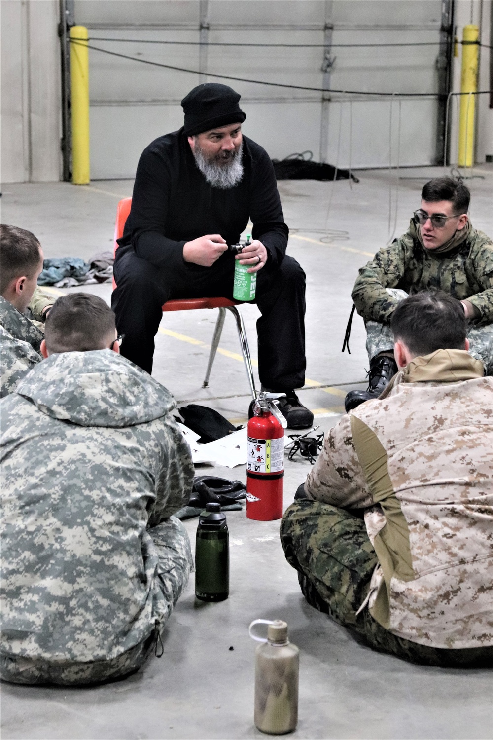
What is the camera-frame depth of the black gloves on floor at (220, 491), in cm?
372.3
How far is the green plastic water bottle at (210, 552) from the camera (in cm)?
291.2
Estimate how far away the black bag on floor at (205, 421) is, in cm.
434.4
